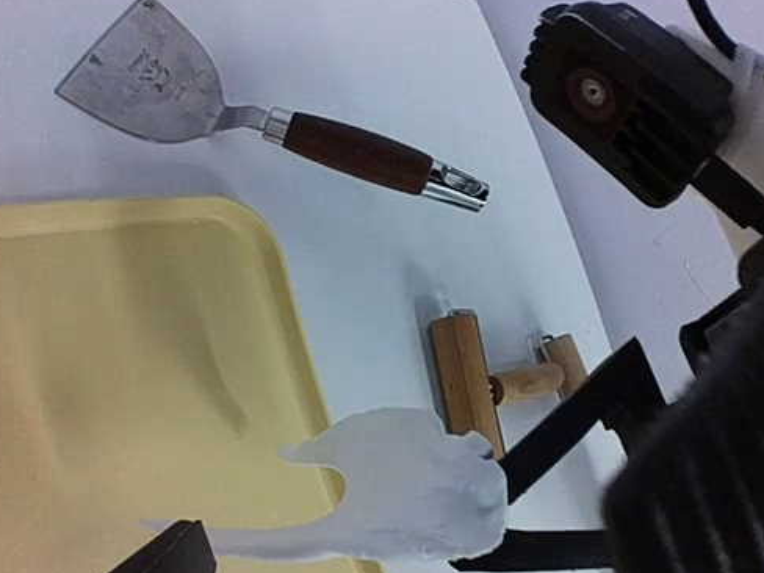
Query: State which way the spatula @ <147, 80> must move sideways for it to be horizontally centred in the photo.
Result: right
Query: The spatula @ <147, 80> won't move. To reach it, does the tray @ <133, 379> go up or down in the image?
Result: up
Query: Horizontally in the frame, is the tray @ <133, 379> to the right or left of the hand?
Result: left
